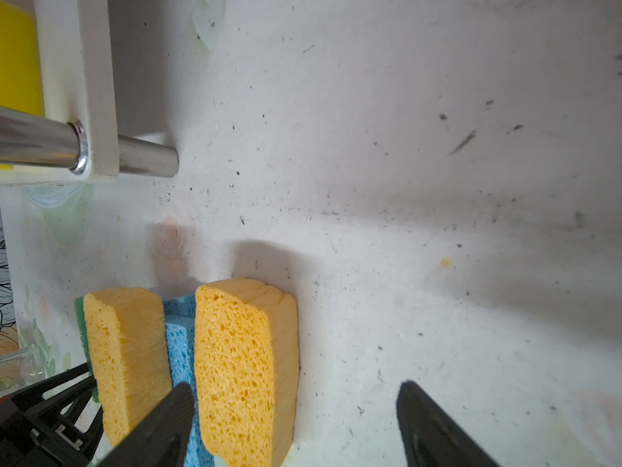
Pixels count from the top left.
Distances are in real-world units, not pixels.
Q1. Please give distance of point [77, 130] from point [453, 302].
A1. 227 mm

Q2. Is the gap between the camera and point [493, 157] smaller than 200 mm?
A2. yes

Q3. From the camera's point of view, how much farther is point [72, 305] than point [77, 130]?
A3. 194 mm

